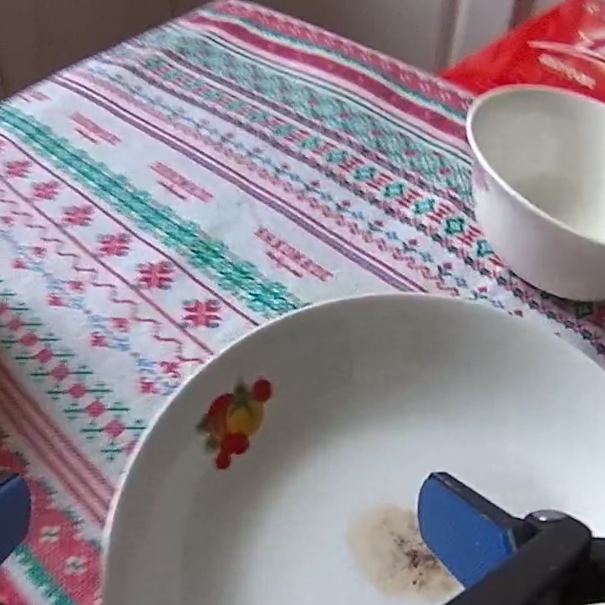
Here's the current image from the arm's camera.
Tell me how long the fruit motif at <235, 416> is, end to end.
Roughly 2.7 cm.

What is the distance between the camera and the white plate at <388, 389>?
That's 20.7 cm.

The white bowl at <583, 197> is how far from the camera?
Roughly 26.5 cm.

